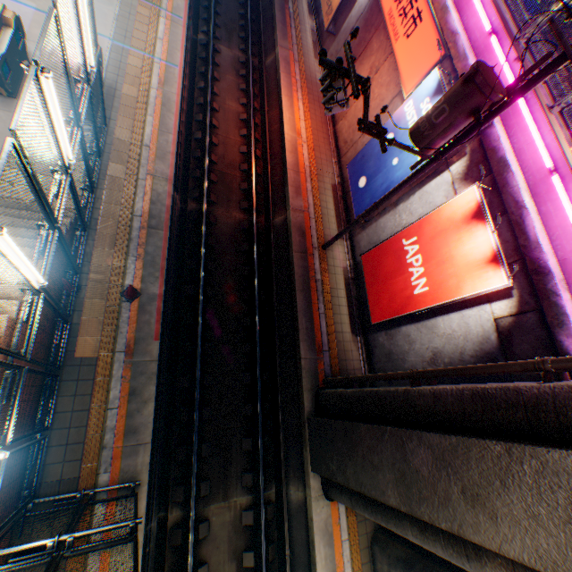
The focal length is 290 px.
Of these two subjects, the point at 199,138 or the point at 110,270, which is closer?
the point at 110,270

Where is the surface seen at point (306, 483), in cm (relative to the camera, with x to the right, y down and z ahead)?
(62, 610, 881)

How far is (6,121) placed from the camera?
26.5ft

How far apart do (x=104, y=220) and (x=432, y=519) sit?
10.6 meters

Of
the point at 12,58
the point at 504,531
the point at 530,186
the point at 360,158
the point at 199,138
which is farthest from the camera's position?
the point at 199,138

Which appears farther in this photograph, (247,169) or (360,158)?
(247,169)

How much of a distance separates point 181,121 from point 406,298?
1090cm

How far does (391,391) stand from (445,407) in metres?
1.45

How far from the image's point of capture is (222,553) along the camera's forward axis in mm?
8109

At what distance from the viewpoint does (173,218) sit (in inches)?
396

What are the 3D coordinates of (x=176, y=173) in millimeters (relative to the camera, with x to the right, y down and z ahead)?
(-4091, -4192, 10688)

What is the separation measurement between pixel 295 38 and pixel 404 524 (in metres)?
21.3

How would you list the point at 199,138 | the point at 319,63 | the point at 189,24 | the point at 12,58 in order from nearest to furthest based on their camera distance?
the point at 319,63 → the point at 12,58 → the point at 199,138 → the point at 189,24

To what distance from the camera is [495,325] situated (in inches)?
275

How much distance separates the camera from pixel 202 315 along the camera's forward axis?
9.86m

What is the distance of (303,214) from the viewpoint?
39.3 ft

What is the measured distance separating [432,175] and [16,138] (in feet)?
32.2

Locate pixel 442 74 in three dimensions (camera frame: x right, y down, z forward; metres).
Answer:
(4.92, -6.63, 8.97)

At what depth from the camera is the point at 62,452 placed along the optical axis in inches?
253

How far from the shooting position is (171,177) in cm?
983

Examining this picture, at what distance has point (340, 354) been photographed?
1052cm

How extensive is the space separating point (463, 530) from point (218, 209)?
1146cm
